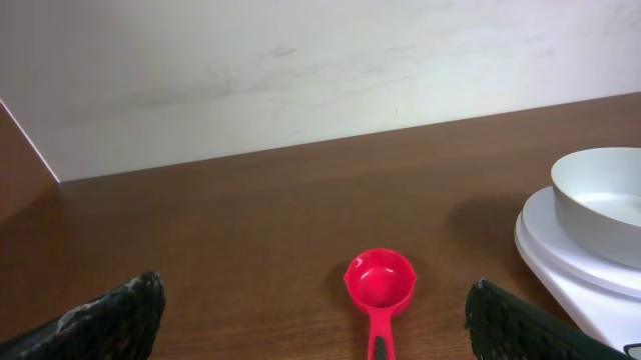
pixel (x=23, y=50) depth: 54.6 centimetres
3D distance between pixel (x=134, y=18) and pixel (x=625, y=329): 69.8 centimetres
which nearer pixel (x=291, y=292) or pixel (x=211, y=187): Pixel (x=291, y=292)
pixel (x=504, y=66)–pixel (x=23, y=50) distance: 83.3 centimetres
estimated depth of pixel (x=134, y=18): 52.7 centimetres
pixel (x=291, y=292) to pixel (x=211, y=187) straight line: 28.2 centimetres
